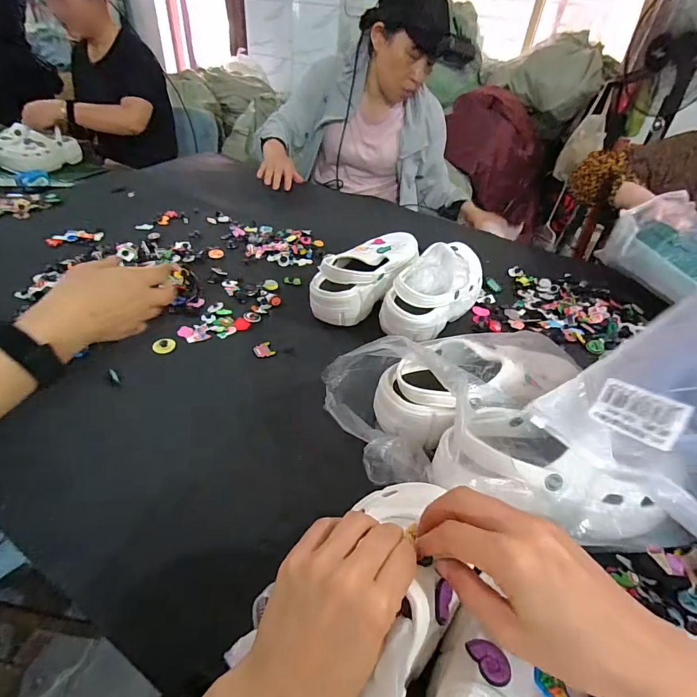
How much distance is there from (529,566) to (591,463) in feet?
0.536

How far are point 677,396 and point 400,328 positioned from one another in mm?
337

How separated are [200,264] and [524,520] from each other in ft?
2.220

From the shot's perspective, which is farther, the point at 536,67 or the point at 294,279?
the point at 536,67

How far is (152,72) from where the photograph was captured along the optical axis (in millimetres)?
1475

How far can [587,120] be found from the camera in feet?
6.627

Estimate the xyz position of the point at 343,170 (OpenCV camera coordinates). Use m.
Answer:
(-0.017, -0.541, 1.181)

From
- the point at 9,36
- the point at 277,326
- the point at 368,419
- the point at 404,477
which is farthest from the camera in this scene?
the point at 9,36

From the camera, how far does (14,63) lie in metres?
1.515

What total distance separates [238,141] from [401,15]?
1.821 m

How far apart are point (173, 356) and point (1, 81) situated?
5.808 ft

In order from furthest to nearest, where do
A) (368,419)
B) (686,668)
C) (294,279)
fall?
(294,279)
(368,419)
(686,668)

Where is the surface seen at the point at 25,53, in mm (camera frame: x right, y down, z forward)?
(-1279, -1170, 1544)

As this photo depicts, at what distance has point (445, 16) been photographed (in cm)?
94.6

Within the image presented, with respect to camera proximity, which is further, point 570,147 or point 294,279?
point 570,147

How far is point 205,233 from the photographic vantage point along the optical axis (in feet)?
2.718

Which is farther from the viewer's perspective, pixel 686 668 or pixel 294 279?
pixel 294 279

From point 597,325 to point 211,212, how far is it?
842 mm

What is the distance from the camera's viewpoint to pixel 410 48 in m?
0.906

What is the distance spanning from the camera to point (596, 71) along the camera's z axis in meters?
2.163

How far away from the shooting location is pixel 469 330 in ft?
2.139

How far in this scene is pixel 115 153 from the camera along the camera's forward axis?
1435 mm

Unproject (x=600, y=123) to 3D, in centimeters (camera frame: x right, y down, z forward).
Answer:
(130.8, -116.8, 202.2)
